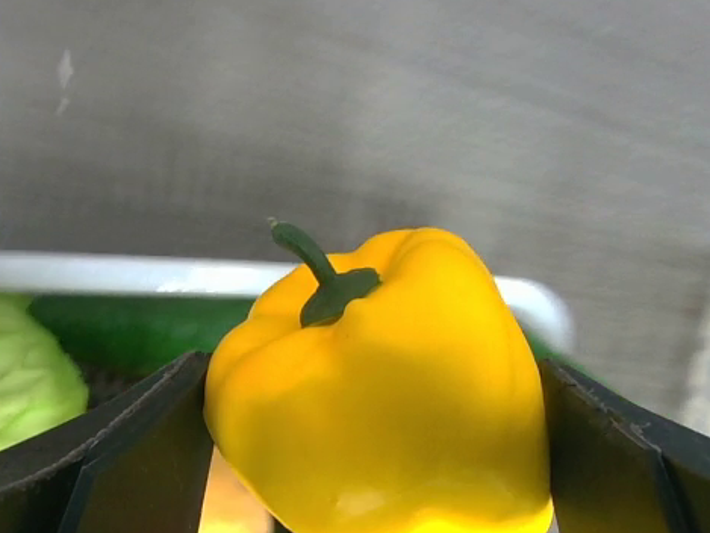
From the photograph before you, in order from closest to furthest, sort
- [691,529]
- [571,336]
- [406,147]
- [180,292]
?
[691,529]
[180,292]
[406,147]
[571,336]

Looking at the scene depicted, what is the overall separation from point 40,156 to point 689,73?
0.37 m

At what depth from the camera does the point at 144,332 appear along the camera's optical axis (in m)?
0.25

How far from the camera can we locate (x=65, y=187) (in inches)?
12.14

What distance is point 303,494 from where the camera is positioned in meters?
0.11

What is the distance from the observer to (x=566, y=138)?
1.174 ft

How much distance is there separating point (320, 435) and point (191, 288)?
12.9cm

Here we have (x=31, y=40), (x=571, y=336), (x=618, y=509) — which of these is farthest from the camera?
(x=571, y=336)

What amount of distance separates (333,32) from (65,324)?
191 mm

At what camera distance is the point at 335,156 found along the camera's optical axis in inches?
13.06

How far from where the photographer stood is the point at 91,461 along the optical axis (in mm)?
84

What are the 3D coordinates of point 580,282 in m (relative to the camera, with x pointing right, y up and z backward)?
(0.153, -0.011, -0.394)

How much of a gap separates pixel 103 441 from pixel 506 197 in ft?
1.01

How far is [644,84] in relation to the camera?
1.173 ft

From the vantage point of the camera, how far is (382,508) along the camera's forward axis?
0.11 meters

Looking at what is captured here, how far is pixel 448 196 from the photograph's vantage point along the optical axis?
35.4cm

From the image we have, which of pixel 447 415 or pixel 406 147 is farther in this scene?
pixel 406 147

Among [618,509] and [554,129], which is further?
[554,129]

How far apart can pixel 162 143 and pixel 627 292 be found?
31.4 centimetres

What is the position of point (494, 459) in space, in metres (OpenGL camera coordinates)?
(0.027, -0.038, -0.113)

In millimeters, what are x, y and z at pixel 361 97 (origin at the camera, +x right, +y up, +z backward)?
(4, 91, -325)

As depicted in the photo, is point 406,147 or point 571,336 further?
point 571,336

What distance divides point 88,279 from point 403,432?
153 millimetres
